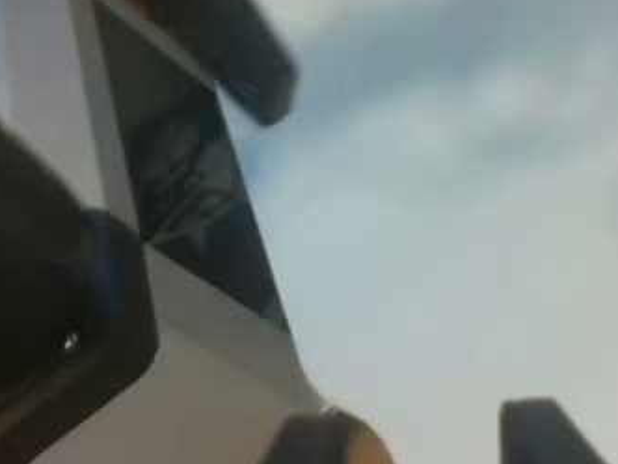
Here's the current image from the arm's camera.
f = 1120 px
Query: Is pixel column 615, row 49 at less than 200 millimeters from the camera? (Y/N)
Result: N
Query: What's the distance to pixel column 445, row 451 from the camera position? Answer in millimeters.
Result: The distance from the camera to pixel column 445, row 451 is 434 millimeters.
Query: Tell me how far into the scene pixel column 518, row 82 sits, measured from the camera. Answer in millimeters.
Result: The estimated depth of pixel column 518, row 82 from the camera is 506 millimeters.
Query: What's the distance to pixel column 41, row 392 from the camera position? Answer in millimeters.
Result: The camera is separated from pixel column 41, row 392 by 567 millimeters.
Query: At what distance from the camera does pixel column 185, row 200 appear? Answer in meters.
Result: The camera is separated from pixel column 185, row 200 by 1.988 meters.
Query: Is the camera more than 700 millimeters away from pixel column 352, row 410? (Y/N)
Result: N
